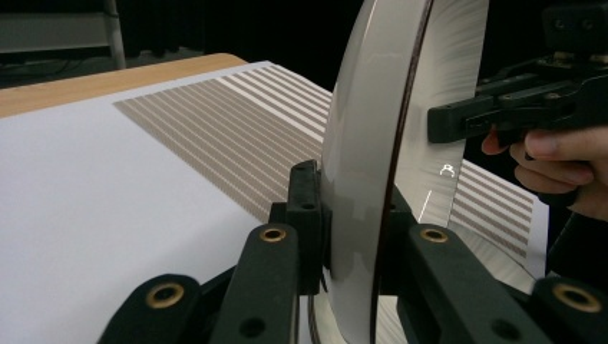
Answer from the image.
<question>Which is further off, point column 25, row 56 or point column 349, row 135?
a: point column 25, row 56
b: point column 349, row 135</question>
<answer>a</answer>
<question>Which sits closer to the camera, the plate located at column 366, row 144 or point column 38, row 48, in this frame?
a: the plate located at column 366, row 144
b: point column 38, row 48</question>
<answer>a</answer>
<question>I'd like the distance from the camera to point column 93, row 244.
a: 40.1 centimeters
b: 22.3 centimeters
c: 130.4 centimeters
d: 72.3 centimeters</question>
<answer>b</answer>
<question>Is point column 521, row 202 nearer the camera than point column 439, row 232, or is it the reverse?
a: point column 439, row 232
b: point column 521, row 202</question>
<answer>a</answer>
